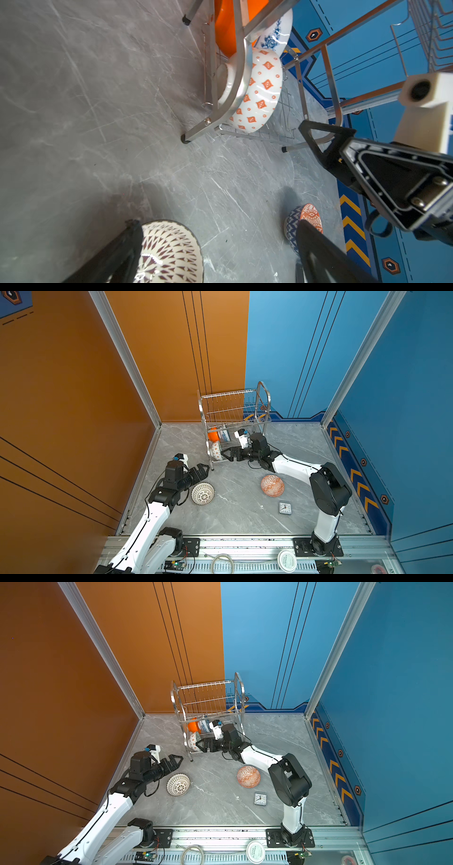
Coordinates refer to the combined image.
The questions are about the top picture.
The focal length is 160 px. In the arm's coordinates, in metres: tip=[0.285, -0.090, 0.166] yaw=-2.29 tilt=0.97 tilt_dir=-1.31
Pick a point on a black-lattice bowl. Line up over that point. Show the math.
Black-lattice bowl: at (168, 252)
Where the gripper would land: (144, 209)
Gap right in the image: about 0.029 m
Gap up in the image: about -0.049 m
Image right, in the arm's axes = (cos(yaw), sin(yaw)) = (cos(-2.29), sin(-2.29)) = (-0.659, -0.752)
Image up, in the arm's axes = (-sin(yaw), cos(yaw)) = (0.752, -0.659)
Move = gap right * image right + gap up * image up = 0.029 * (-0.659, -0.752) + (-0.049) * (0.752, -0.659) = (-0.056, 0.010) m
Goal = tip + move = (0.285, -0.090) + (-0.056, 0.010) = (0.229, -0.080) m
Length of the move = sqrt((-0.056)^2 + 0.010^2) = 0.057 m
Lined up to begin with (within 0.02 m)? 0.057 >= 0.02, so no
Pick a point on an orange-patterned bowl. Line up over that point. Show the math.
Orange-patterned bowl: at (260, 93)
Where the gripper would land: (144, 209)
Gap right in the image: about 0.077 m
Gap up in the image: about 0.123 m
Image right, in the arm's axes = (cos(yaw), sin(yaw)) = (cos(-2.29), sin(-2.29)) = (-0.659, -0.752)
Image up, in the arm's axes = (-sin(yaw), cos(yaw)) = (0.752, -0.659)
Move = gap right * image right + gap up * image up = 0.077 * (-0.659, -0.752) + 0.123 * (0.752, -0.659) = (0.042, -0.139) m
Goal = tip + move = (0.285, -0.090) + (0.042, -0.139) = (0.327, -0.229) m
Length of the move = sqrt(0.042^2 + (-0.139)^2) = 0.145 m
Lined up to begin with (within 0.02 m)? 0.145 >= 0.02, so no
